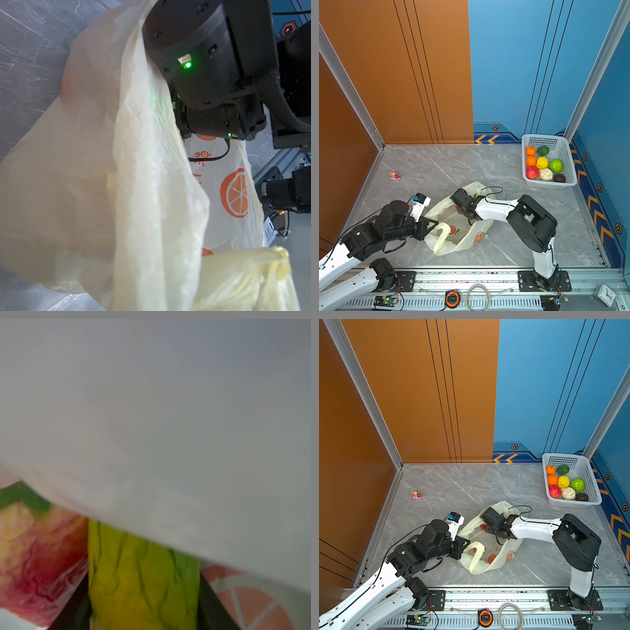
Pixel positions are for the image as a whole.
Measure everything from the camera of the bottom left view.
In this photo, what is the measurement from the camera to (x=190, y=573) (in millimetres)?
67

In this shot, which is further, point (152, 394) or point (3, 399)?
point (3, 399)

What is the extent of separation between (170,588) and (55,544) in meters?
0.051

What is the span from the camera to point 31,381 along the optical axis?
0.125 m

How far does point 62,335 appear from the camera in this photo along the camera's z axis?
0.123 meters

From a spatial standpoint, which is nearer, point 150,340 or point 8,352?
point 150,340

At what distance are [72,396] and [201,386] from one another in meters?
0.087

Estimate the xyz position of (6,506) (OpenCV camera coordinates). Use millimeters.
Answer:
(-61, 12, 68)

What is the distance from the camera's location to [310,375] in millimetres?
96

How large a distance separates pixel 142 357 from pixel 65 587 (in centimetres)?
12.9

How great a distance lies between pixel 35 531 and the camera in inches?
2.81

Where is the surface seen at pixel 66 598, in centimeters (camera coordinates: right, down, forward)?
(-4.2, 5.5, 8.2)

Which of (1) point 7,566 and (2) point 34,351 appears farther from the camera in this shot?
(2) point 34,351

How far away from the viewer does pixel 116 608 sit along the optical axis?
6.1cm

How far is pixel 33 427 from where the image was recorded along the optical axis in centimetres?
12.3

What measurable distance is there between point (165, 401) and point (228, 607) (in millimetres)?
119

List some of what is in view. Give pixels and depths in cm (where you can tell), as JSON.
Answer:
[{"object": "red-yellow fruit", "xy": [22, 555], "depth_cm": 6.9}, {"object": "yellow-green fruit", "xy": [130, 553]}]

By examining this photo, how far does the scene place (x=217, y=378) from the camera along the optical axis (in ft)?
0.338
